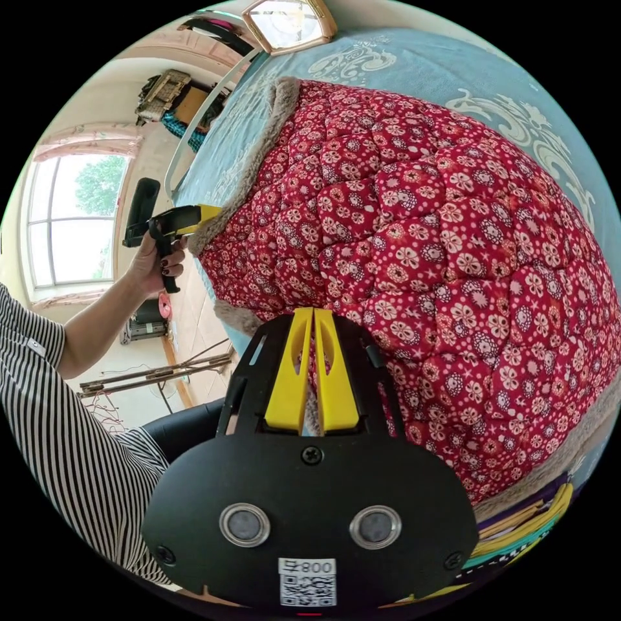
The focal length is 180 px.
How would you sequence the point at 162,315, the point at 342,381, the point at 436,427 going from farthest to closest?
the point at 162,315 → the point at 436,427 → the point at 342,381

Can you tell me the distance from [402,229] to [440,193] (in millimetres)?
39

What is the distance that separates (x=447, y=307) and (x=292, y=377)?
0.341 ft

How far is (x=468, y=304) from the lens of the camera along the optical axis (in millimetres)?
87

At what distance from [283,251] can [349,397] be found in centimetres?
14.2

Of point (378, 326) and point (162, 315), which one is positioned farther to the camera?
point (162, 315)

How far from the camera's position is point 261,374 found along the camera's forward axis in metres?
0.076

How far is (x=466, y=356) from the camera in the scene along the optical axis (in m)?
0.092

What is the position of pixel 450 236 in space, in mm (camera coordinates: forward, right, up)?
(85, 87, 48)

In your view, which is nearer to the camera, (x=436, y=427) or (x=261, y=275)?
(x=436, y=427)

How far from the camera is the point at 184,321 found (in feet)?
6.911

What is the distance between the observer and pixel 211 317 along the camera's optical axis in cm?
157.4

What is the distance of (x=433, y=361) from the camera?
108 mm

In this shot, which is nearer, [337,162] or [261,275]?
[337,162]

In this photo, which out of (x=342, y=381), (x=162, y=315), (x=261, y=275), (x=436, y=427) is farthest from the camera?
(x=162, y=315)

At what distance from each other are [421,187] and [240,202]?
200 mm

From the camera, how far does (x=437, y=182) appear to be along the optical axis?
83 mm

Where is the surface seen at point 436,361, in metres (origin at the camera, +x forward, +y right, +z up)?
(0.106, 0.089, -0.032)

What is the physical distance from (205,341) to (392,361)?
1.985 metres

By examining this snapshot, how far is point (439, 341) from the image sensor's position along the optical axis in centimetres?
10.5

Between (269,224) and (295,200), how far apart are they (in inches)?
1.62

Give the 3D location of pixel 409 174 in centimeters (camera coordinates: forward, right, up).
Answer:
(9.1, 6.9, 9.7)

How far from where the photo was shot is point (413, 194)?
93mm
